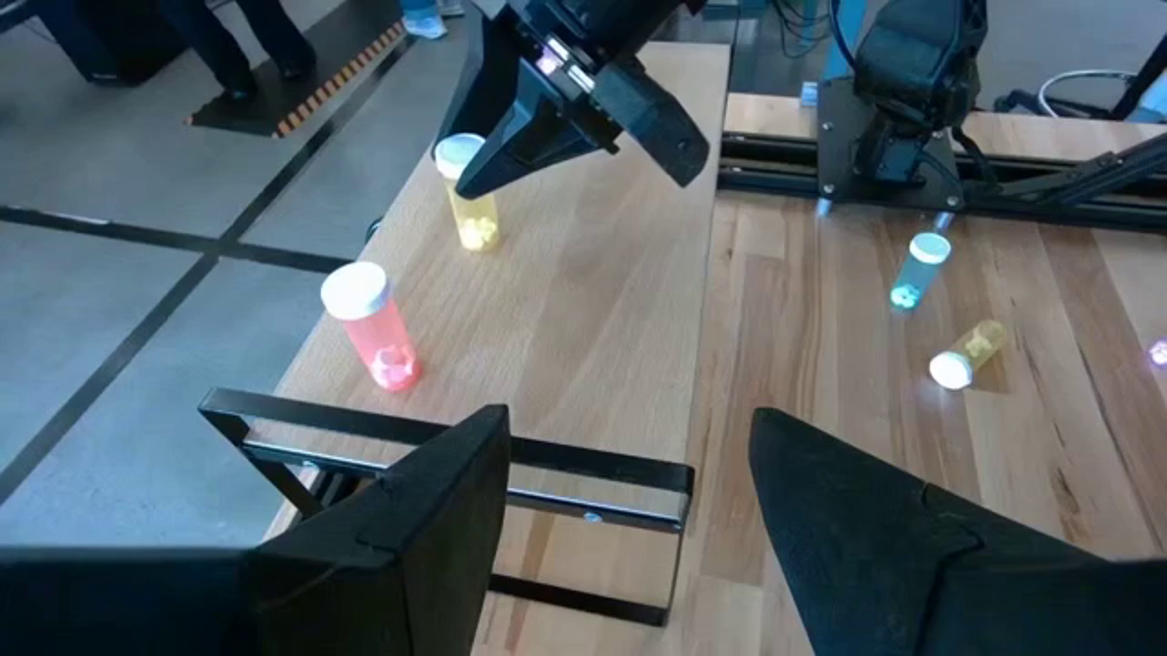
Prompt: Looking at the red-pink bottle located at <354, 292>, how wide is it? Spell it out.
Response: Two centimetres.

